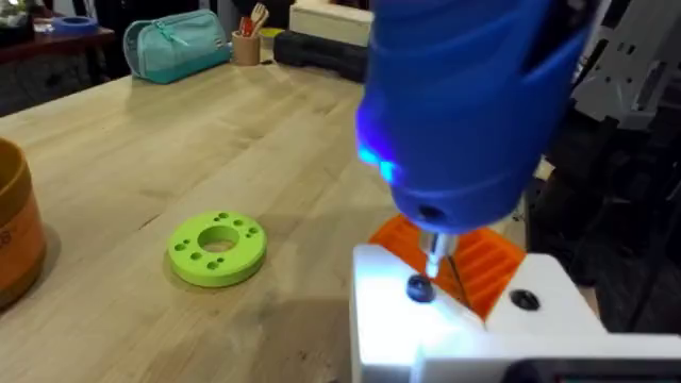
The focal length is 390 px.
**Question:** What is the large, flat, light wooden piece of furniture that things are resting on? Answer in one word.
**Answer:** Table

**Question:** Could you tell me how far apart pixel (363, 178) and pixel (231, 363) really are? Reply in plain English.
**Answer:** 299 millimetres

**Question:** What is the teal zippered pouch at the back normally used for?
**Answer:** Holding small items, like pens

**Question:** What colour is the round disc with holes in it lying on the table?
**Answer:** Lime green

